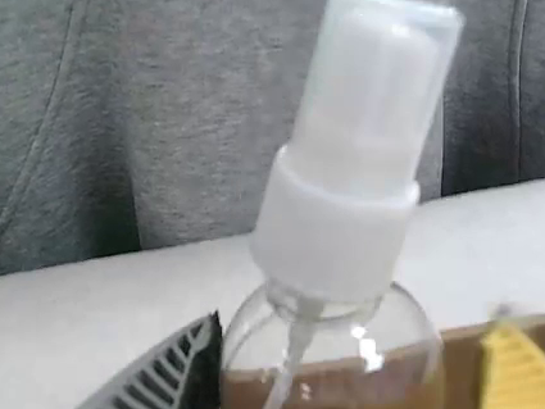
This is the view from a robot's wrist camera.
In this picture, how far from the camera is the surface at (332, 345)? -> Approx. 99 millimeters
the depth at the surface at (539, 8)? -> Approx. 298 millimeters
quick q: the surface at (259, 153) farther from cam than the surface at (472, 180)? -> No
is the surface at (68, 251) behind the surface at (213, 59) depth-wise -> Yes
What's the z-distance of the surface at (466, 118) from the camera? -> Approx. 332 millimeters
